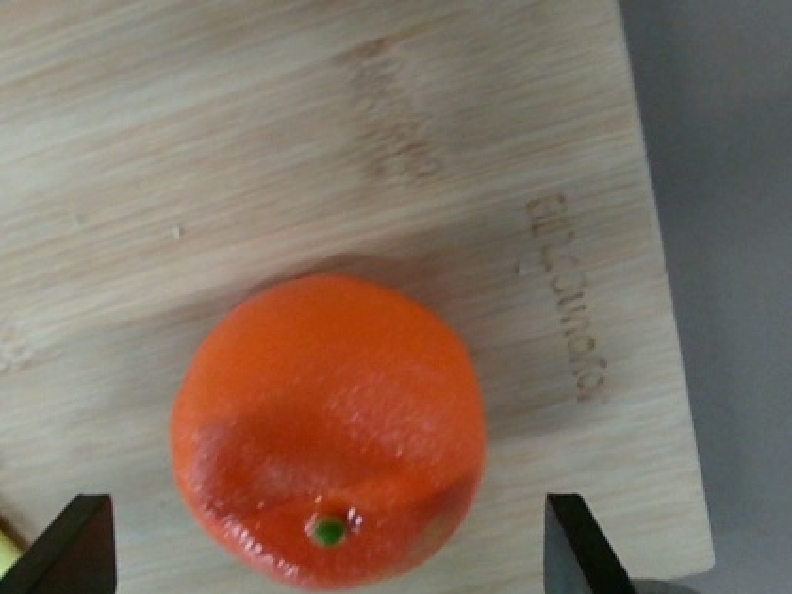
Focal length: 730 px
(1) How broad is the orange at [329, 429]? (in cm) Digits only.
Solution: 7.2
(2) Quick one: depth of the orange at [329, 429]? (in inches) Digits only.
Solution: 6.0
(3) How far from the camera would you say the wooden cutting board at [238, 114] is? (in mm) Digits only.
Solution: 173
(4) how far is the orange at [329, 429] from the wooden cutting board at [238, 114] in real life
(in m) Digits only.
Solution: 0.076
